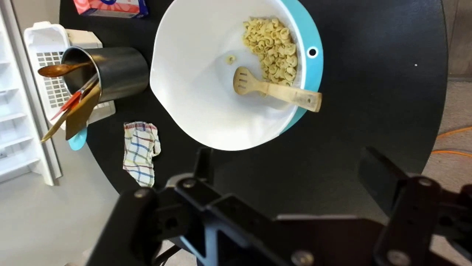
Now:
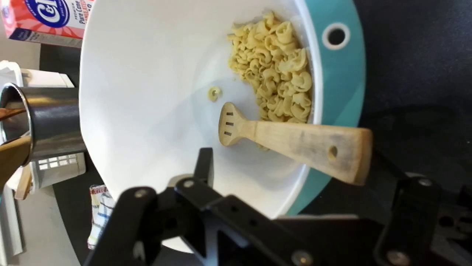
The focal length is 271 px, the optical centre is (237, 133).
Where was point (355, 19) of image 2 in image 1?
[320, 45]
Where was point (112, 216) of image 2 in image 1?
on the gripper
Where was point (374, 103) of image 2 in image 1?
[329, 72]
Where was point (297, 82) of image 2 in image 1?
[289, 61]
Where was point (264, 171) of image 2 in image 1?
[265, 110]
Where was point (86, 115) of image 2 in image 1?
[155, 75]
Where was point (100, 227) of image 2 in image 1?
[133, 152]
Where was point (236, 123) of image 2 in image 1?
[251, 81]
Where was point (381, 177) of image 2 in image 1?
[324, 109]
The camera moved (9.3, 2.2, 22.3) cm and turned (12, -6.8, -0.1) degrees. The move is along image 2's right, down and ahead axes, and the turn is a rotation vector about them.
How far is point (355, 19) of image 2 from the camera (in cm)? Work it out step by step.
In image 1: (320, 45)
Lens distortion: small
With the camera's turn undone = (320, 45) rotated by (-12, 6.8, 0.1) degrees = (352, 102)
Shift in y = 102 - 19 = 83 px
Pixels from centre = 102 - 133 = -31 px
Depth = (focal length * move down - pixels from centre * move ahead) / shift = (271 * 2.2 - (-31) * 22.3) / 83 = (596.2 - (-691.3)) / 83 = 1287.5 / 83 = 15.5 cm
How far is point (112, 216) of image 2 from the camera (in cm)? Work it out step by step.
In image 1: it moves with the camera, so can't triangulate
Estimated depth: about 9.6 cm
